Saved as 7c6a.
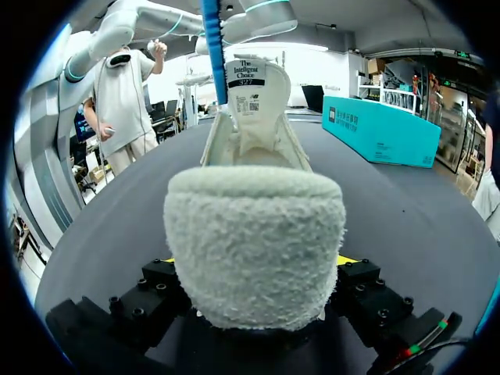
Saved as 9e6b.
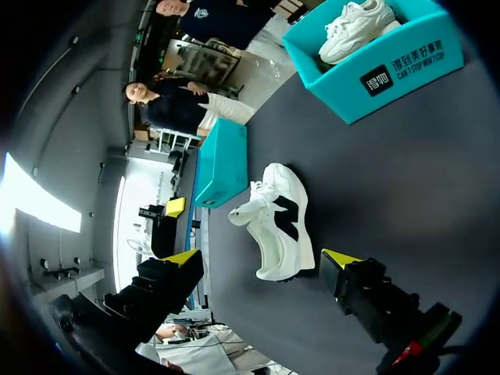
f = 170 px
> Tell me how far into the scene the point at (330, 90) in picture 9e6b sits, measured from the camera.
8.4 inches
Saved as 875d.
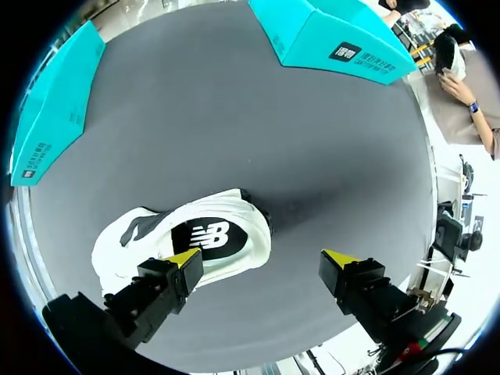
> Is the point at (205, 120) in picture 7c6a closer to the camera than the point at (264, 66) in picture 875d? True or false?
false
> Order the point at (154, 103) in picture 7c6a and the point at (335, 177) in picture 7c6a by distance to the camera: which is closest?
the point at (335, 177) in picture 7c6a
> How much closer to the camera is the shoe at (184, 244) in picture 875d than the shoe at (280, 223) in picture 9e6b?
5.8 inches
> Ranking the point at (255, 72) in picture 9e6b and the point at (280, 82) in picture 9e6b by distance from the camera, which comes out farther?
the point at (255, 72) in picture 9e6b
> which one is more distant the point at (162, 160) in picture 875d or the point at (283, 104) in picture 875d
the point at (283, 104) in picture 875d
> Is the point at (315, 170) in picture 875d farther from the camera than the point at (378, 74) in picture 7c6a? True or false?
false
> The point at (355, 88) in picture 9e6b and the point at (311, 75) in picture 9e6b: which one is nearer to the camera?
the point at (355, 88) in picture 9e6b
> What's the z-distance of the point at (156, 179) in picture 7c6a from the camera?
11.2 inches
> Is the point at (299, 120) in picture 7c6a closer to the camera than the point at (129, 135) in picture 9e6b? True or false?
true
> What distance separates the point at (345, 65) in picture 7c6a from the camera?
120.7 inches
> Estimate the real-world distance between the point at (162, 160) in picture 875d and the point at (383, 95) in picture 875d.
21.4 inches
